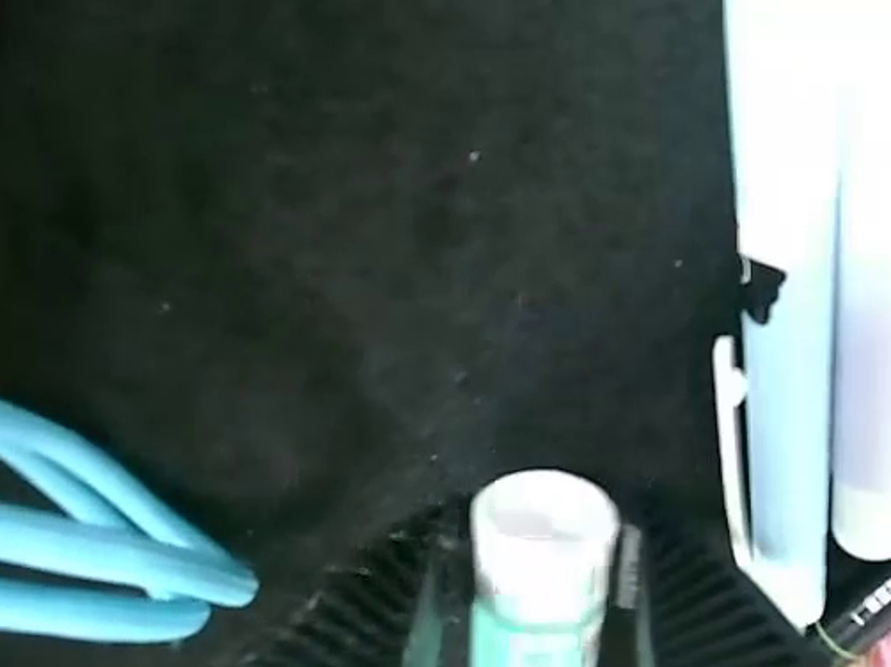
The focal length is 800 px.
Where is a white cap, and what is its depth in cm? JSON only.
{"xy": [545, 525], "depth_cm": 11.8}
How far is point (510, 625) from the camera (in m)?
0.119
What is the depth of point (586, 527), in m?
0.117
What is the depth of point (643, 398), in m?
0.116
